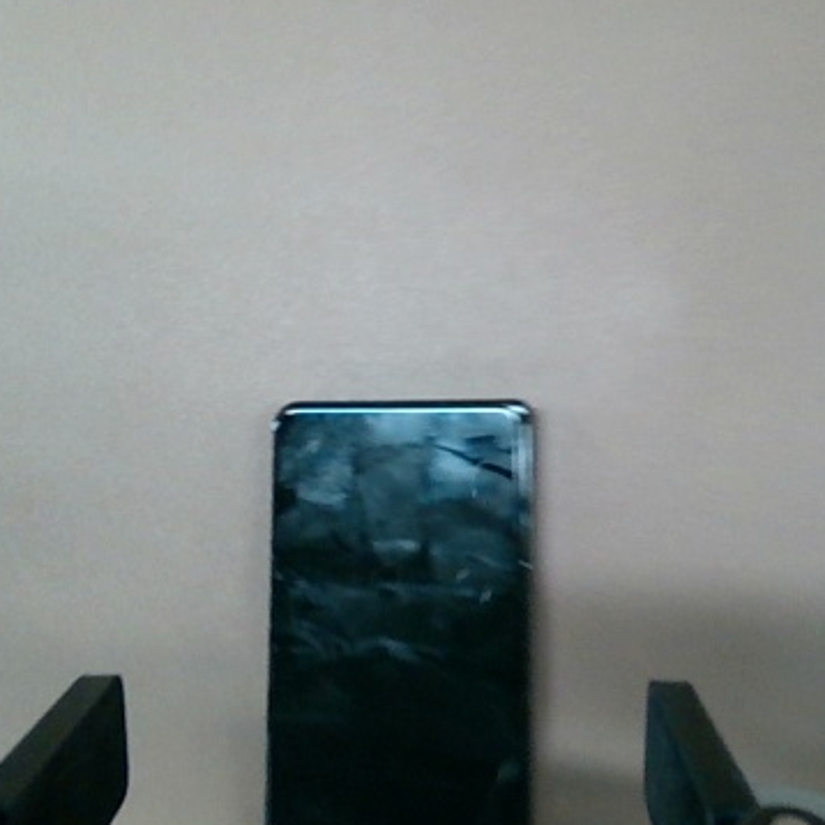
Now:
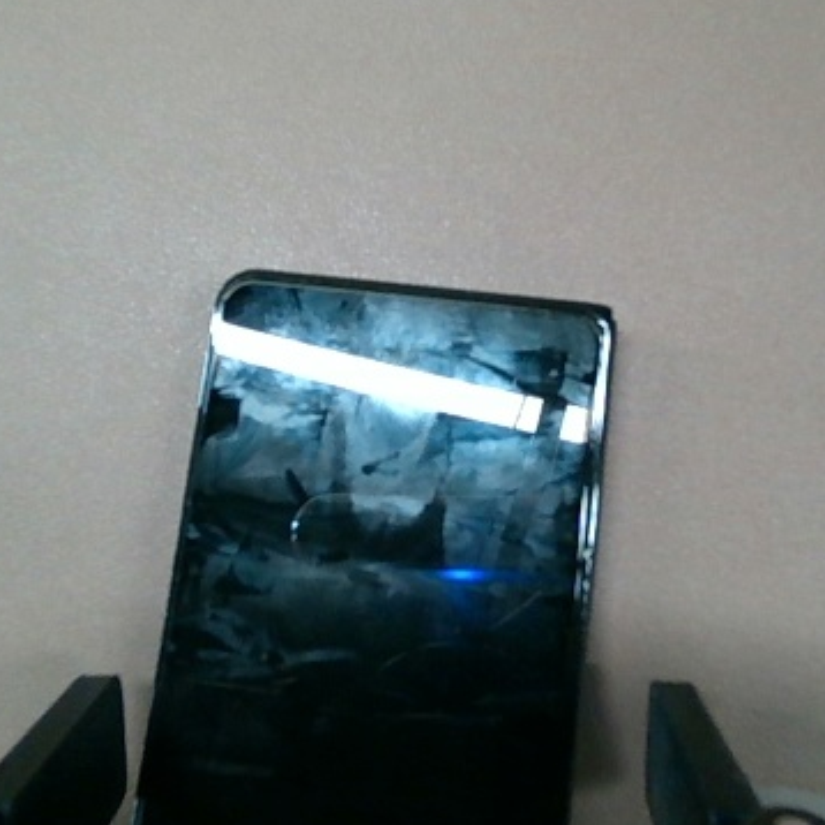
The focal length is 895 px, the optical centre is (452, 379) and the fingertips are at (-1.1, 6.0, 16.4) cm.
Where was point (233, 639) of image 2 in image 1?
[312, 639]
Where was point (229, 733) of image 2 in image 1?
[318, 697]
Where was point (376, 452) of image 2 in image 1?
[385, 513]
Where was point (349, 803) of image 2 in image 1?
[395, 733]
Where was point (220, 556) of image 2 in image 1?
[296, 588]
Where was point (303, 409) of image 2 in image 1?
[336, 490]
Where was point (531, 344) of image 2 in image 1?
[474, 432]
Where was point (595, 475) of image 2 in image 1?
[528, 511]
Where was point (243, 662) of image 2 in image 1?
[319, 653]
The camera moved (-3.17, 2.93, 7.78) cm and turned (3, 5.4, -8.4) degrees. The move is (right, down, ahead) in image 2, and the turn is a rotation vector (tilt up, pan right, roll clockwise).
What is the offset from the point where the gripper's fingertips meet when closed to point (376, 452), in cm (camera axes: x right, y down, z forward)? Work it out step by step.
In image 1: (385, 513)
Lens distortion: small
Corrected for the turn = (385, 513) rotated by (-3, -5.4, 8.4) degrees = (276, 545)
Disparity in x = 276 - 376 = -100 px
Pixels from centre = 276 - 452 = -176 px
Depth = (focal length * move right - pixels from centre * move ahead) / disparity = (895 * (-3.17) - (-176) * 7.78) / (-100) = (-2837.15 - (-1369.28)) / (-100) = -1467.87 / (-100) = 14.7 cm
Right of the camera = (x - centre x) * depth / focal length = (376 - 452) * 14.7 / 895 = -1.2 cm
Down from the camera = (y - centre y) * depth / focal length = (452 - 379) * 14.7 / 895 = 1.2 cm
From the fingertips = (right, down, depth) - fingertips = (-1.2, 1.2, 14.7) - (-1.1, 6.0, 16.4) = (-0.1, -4.8, -1.7) cm
Between the fingers? no
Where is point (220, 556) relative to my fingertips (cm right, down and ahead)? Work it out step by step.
In image 1: (296, 588)
Lens distortion: small
Corrected for the turn = (296, 588) rotated by (-3, -5.4, 8.4) degrees = (171, 611)
Disparity in y = 611 - 556 = 55 px
Pixels from centre = 611 - 379 = 232 px
Depth = (focal length * move down - pixels from centre * move ahead) / disparity = (895 * 2.93 - 232 * 7.78) / 55 = (2622.35 - 1804.96) / 55 = 817.39 / 55 = 14.9 cm
Right of the camera = (x - centre x) * depth / focal length = (220 - 452) * 14.9 / 895 = -3.9 cm
Down from the camera = (y - centre y) * depth / focal length = (556 - 379) * 14.9 / 895 = 2.9 cm
From the fingertips = (right, down, depth) - fingertips = (-3.9, 2.9, 14.9) - (-1.1, 6.0, 16.4) = (-2.8, -3.1, -1.5) cm
Between the fingers? no
